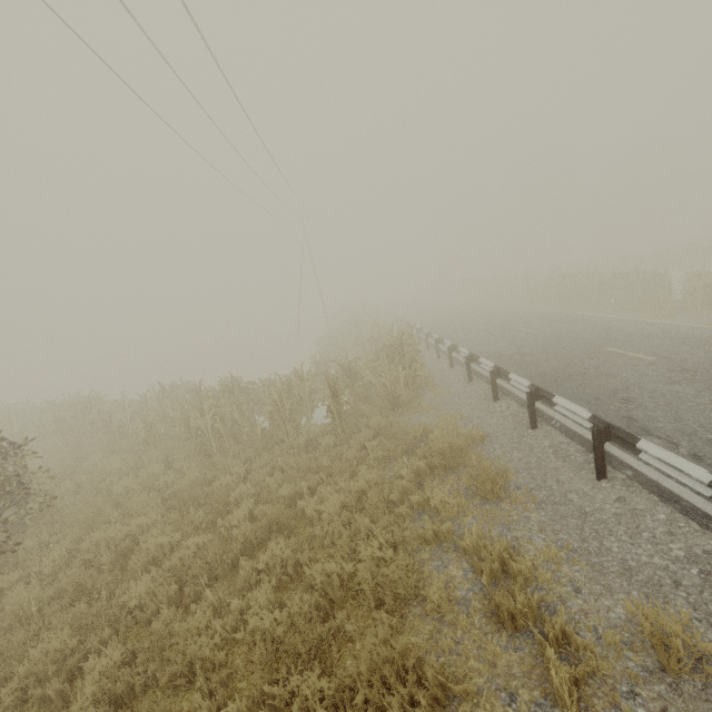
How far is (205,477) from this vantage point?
8.50 meters

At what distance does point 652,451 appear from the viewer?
15.6ft

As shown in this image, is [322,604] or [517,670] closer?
[517,670]

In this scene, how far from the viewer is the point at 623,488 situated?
5.32 meters

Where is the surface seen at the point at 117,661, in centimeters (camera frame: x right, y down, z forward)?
(-281, 360, 420)

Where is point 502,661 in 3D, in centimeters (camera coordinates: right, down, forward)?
(142, 297, 346)

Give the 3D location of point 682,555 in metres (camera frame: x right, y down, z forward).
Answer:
(3.75, 2.30, 4.09)

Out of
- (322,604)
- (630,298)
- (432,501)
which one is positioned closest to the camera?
(322,604)

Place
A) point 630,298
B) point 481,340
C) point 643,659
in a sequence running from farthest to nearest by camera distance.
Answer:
point 630,298 > point 481,340 > point 643,659

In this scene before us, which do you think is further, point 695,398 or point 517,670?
point 695,398

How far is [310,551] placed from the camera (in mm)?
5789

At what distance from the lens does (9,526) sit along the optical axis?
7961 millimetres

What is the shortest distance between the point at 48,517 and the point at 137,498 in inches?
90.9

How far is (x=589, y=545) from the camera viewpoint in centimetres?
452

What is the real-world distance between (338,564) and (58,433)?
1362 cm

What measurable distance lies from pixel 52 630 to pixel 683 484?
29.0ft

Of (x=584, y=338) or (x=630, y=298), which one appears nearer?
(x=584, y=338)

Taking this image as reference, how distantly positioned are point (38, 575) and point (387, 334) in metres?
11.5

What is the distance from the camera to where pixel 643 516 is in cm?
475
